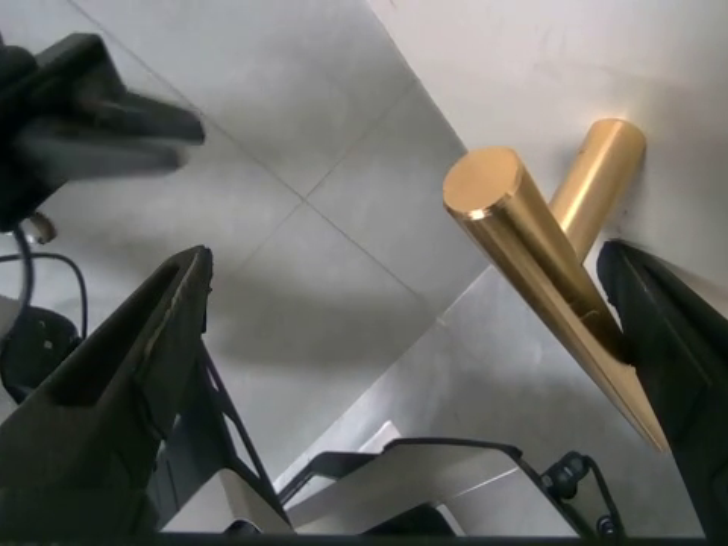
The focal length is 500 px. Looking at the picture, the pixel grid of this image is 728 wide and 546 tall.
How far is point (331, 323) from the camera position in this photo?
82.1cm

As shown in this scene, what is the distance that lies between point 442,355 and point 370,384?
0.474 feet

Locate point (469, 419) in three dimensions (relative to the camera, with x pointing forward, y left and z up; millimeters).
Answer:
(801, -169, -235)

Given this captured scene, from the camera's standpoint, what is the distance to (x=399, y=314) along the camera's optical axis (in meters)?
0.867

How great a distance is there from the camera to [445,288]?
88.7 cm

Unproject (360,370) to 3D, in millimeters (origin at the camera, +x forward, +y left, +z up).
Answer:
(900, 6, -176)

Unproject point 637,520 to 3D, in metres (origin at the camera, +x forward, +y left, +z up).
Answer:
(0.605, -0.334, -0.303)

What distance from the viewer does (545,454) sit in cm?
70.7

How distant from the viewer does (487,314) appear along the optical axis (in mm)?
860

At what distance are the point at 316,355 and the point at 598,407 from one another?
43.7cm

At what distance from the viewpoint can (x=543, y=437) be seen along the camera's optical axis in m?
0.719

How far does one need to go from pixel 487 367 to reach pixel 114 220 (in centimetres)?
59.4

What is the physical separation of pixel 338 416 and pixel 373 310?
240mm

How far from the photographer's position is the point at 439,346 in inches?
35.25

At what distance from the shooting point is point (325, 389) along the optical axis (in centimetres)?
89.6

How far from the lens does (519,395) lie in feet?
2.522

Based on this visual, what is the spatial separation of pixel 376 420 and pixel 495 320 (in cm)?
28.5
